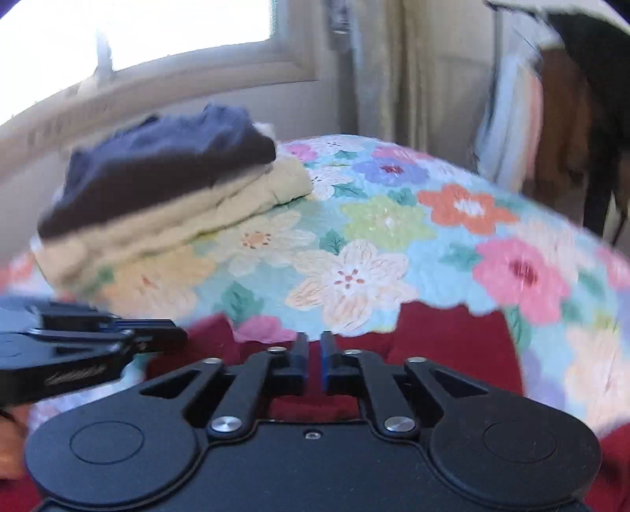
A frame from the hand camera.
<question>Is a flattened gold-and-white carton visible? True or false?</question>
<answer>false</answer>
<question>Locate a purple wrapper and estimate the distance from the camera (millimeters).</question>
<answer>not in this picture</answer>
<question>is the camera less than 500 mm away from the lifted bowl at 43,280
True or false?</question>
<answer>not visible</answer>
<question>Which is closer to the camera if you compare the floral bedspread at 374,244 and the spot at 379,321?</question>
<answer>the spot at 379,321</answer>
